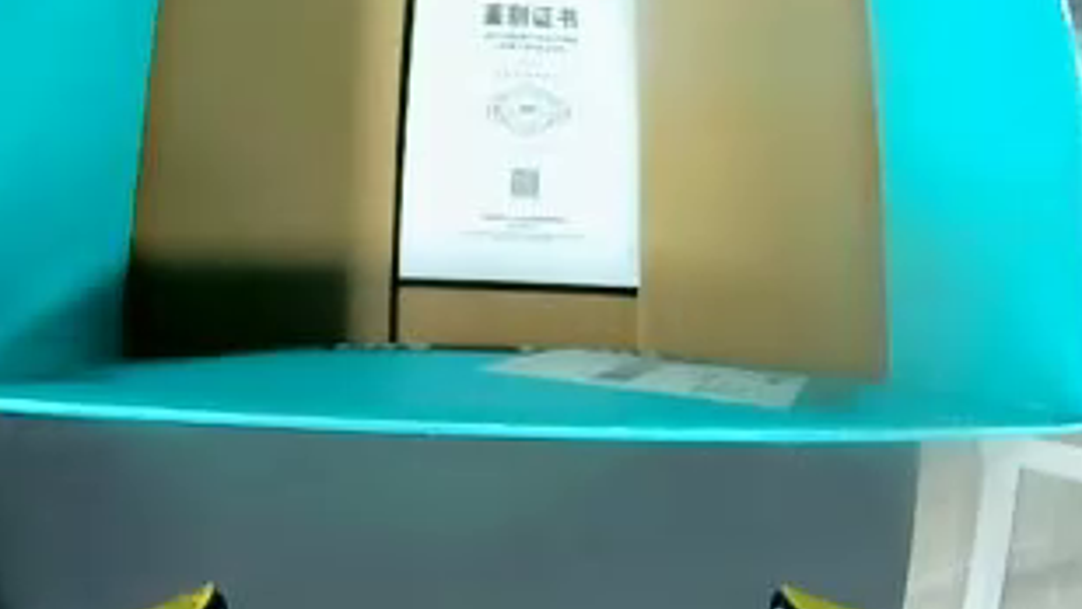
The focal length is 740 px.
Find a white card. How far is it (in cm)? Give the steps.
Pixel: (519, 180)
Opposite edges: (407, 122), (634, 131)
Size in pixels = √((634 - 407)² + (131 - 122)²) = 227 px
Actual size ≈ 11.1 cm
Distance = focal length × actual size / size in pixels = 740 × 11.1 / 227 = 36.2 cm
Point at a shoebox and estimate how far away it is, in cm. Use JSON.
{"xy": [435, 96], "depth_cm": 34.5}
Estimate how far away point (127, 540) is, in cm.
35.1
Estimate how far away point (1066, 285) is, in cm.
21.1
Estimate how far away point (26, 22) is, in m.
0.226
